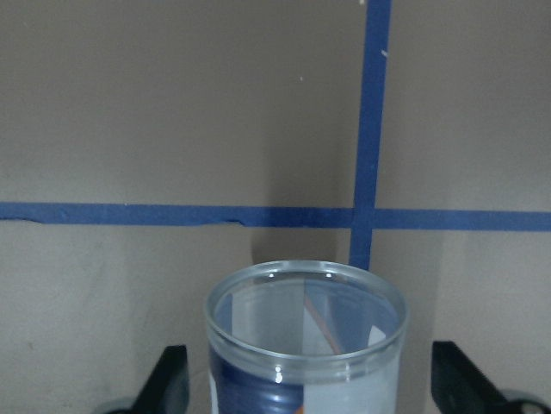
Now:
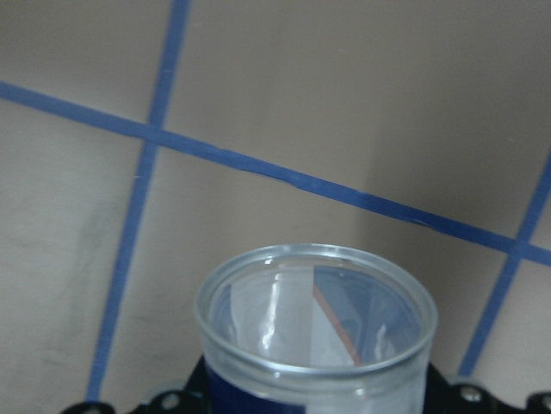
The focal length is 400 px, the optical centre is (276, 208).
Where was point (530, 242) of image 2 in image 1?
[375, 207]
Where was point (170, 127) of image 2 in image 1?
out of view
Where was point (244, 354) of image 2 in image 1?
moved
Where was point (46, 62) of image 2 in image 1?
out of view
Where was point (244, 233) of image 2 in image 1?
[6, 295]
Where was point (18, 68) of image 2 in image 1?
out of view
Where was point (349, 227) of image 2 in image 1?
[135, 252]
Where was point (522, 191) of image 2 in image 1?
[342, 144]
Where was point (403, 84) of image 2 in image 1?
[128, 45]
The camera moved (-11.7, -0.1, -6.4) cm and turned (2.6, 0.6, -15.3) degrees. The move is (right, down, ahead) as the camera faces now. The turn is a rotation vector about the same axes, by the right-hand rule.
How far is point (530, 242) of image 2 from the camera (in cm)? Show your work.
In image 1: (375, 207)
Lens distortion: small
With the camera's turn undone = (375, 207) rotated by (-2.6, -0.6, 15.3) degrees = (365, 251)
Shift in x = 365 - 530 = -165 px
Pixels from centre = 365 - 276 = 89 px
Depth = (focal length · move right - pixels from centre · move ahead) / shift = (400 · (-11.7) - 89 · (-6.4)) / (-165) = (-4680 - (-569.6)) / (-165) = -4110.4 / (-165) = 24.9 cm
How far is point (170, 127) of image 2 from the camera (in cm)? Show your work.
In image 1: out of view, so can't triangulate
Depth ≈ 23.7 cm
